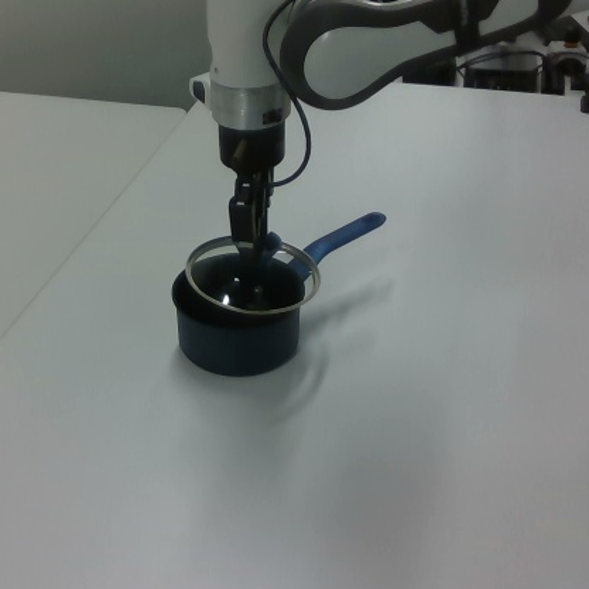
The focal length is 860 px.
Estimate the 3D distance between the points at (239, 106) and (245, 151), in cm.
5.6
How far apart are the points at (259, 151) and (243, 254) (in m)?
0.134
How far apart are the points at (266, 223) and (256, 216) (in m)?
0.077
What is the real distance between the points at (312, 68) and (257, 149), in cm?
16.7
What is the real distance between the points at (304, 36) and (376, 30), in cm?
6.3
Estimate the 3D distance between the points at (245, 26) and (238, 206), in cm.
19.5
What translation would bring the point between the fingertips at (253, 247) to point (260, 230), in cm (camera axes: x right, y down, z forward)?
1.0, -2.2, 1.6
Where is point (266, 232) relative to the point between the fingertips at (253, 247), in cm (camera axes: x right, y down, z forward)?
1.7, -2.0, 1.5
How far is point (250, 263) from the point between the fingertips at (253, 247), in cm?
3.4
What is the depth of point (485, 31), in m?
0.767
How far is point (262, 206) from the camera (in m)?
0.988
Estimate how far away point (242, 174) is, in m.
0.959
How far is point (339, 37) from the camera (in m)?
0.764
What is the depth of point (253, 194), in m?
0.967
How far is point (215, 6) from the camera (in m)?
0.856
